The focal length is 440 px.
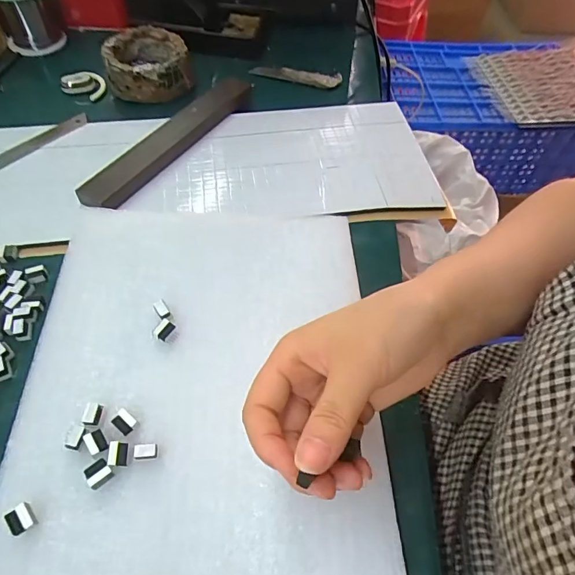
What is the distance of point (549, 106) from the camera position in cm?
99.4

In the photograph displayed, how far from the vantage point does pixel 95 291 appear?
301 mm

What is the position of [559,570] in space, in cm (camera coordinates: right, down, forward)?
(8.9, 9.3, 14.5)

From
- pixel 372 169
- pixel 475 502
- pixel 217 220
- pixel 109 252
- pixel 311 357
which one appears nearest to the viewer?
pixel 311 357

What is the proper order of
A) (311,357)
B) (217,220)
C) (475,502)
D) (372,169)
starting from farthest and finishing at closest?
(372,169)
(217,220)
(475,502)
(311,357)

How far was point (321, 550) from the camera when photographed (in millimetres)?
227

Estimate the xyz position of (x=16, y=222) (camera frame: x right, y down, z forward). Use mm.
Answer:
(-218, -52, 354)

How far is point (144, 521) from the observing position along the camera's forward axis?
0.230 metres

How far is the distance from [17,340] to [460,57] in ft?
4.047

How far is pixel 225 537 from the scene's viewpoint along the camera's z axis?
229 mm

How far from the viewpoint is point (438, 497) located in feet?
1.138

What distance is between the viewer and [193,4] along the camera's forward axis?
48.2 centimetres

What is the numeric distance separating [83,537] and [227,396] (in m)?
0.101

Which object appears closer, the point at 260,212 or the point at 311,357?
the point at 311,357

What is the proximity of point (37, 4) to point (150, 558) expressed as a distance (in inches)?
21.78

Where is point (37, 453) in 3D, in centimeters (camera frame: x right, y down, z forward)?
(-13.5, 9.0, 23.9)

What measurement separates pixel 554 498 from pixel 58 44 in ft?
1.991

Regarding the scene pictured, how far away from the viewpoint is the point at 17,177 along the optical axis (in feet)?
1.253

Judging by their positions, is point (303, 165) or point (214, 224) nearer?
point (214, 224)

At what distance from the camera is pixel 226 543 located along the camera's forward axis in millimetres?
227

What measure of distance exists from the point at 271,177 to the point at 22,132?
0.240 metres

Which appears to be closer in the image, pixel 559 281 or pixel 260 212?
pixel 559 281

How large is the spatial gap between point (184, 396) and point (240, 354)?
0.144ft
